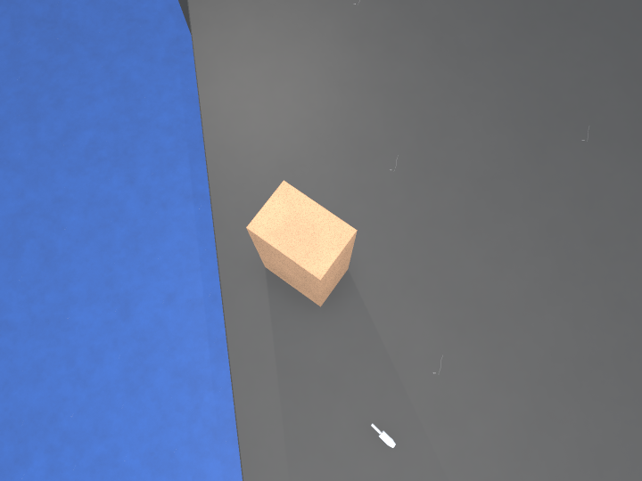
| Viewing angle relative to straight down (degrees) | 15 |
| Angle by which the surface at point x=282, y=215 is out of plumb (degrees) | 90 |
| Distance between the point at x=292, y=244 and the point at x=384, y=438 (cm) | 32.9 |
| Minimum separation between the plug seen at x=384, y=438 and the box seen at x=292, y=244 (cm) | 18.3 |
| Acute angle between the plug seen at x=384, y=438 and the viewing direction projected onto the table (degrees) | 47 |
